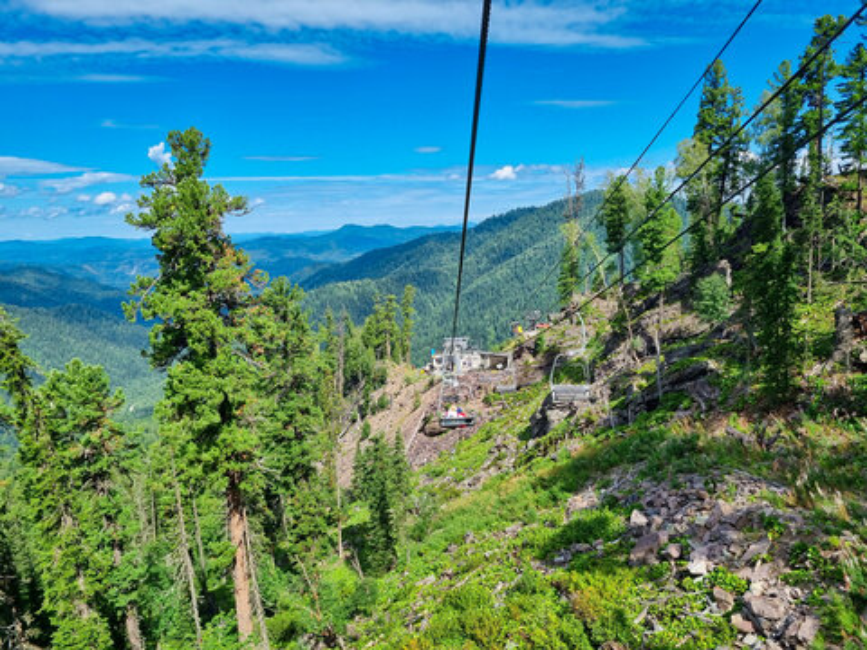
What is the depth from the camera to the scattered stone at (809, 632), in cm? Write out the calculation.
Opposite edges: (813, 617), (802, 644)
True size parallel to the image plane ≈ 40.2 cm
Size in the image = √((813 − 802)² + (644 − 617)²) = 29 px
Focal length ≈ 460 px
Depth = focal length × true size ÷ size in the image = 460 × 40.2 ÷ 29 = 637.7 cm
